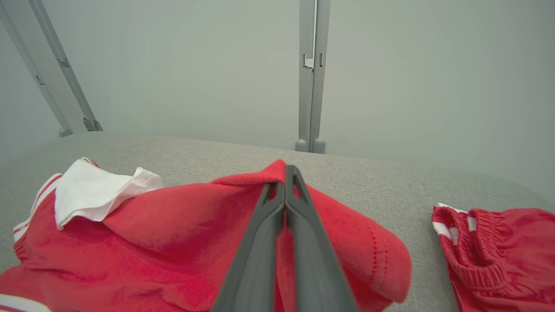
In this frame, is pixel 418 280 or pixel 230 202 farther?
pixel 418 280

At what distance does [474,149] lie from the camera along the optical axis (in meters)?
0.577

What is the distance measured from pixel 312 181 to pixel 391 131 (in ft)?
1.395

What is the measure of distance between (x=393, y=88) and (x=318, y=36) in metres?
0.240

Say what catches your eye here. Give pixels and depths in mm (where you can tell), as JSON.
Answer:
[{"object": "red shorts", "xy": [502, 251], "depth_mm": 188}, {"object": "garment", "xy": [182, 234]}]

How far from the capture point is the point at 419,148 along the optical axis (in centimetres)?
62.3

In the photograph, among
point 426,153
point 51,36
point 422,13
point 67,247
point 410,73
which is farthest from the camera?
point 51,36

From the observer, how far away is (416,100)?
559 millimetres

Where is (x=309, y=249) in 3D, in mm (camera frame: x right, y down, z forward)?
(10, 28, 62)

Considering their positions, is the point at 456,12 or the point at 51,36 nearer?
the point at 456,12

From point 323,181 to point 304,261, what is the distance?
0.271 m

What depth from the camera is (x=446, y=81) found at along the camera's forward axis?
0.516 m

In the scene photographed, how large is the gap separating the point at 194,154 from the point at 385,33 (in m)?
0.518

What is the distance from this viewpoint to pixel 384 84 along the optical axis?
56.2 centimetres

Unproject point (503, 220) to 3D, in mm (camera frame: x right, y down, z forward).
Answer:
(231, 66, 204)

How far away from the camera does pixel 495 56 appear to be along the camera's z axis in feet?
1.512

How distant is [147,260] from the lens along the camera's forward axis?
7.43 inches

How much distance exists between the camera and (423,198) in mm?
290
